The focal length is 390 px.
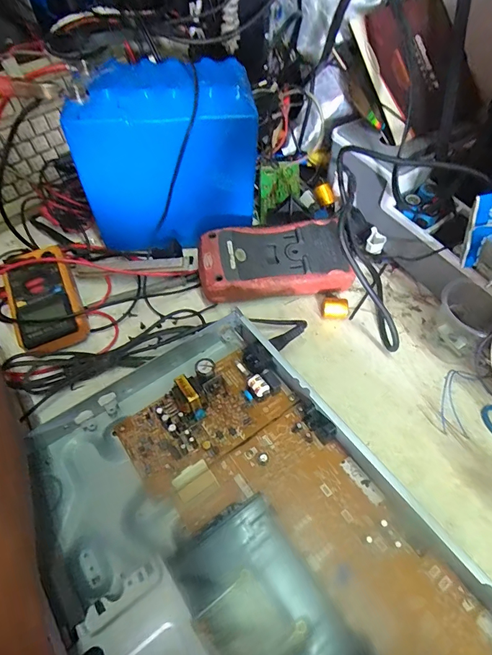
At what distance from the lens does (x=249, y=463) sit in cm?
32.3

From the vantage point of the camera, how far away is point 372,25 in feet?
1.291

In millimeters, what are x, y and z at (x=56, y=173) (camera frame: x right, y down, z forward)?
(-244, -198, 500)

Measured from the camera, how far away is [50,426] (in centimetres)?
32.3

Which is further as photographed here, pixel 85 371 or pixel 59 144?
pixel 59 144

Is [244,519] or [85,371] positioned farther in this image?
[85,371]

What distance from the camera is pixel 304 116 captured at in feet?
1.576

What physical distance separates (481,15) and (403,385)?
44.8 cm

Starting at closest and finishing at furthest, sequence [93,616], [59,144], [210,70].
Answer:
[93,616] < [210,70] < [59,144]

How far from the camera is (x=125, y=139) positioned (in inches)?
15.01

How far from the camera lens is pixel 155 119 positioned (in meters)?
0.359

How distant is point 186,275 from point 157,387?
0.449 ft

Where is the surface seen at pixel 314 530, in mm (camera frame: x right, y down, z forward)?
(52, 154, 295)

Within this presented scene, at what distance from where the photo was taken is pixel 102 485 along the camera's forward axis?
12.75 inches

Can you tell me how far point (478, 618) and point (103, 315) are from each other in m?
0.415

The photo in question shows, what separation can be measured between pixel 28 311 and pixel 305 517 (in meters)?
0.323

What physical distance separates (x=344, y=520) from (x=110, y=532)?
18.0cm

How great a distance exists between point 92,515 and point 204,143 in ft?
1.125

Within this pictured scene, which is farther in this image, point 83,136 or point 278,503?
point 83,136

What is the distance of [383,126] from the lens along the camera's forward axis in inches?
17.43

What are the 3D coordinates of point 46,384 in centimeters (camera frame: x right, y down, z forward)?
(-18.9, 5.4, 36.8)

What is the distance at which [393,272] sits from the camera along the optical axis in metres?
0.467

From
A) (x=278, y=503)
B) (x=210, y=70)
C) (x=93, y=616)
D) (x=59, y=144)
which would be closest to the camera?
(x=93, y=616)
